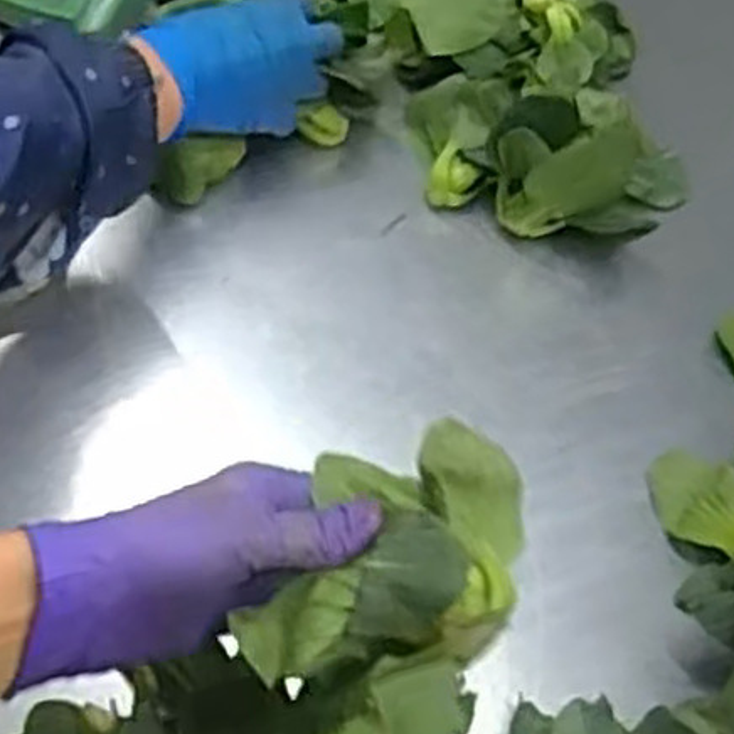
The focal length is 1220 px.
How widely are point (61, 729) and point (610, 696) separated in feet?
0.872

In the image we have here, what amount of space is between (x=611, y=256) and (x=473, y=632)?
393 millimetres

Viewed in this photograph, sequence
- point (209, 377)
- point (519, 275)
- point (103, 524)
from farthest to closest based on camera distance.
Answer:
point (519, 275) > point (209, 377) > point (103, 524)

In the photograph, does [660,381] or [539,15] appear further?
[539,15]

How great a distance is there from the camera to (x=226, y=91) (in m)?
0.733

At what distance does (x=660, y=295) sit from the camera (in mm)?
793

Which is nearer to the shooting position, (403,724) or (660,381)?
(403,724)

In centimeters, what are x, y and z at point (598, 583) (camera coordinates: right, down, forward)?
(12.1, 11.2, 65.8)

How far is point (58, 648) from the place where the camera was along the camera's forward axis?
1.499 ft

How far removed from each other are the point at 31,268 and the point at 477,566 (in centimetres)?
30.3

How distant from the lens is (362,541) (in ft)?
1.605

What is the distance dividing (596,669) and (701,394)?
0.194 metres

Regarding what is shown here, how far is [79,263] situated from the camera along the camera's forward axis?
2.451 ft

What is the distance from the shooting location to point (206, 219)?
78.1 cm

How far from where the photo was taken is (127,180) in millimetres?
653

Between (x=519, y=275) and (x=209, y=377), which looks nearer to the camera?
(x=209, y=377)

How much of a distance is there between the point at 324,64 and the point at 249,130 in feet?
0.222

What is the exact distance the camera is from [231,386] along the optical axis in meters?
0.708

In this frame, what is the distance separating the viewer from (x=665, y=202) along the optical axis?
81.8cm

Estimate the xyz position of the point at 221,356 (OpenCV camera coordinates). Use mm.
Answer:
(-86, -7, 716)

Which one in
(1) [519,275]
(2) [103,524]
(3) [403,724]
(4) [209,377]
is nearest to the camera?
(2) [103,524]

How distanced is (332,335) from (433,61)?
8.76 inches

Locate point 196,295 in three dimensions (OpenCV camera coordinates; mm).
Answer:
(-104, -44, 737)
